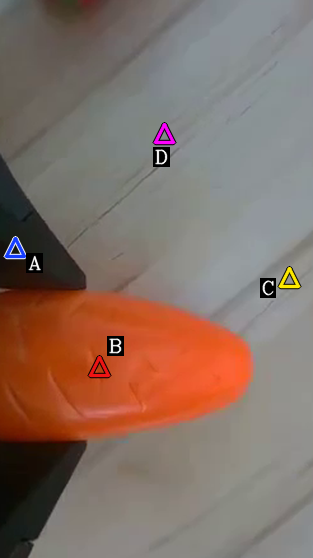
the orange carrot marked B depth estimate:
0.092 m.
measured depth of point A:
0.067 m.
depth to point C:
0.139 m.
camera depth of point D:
0.141 m.
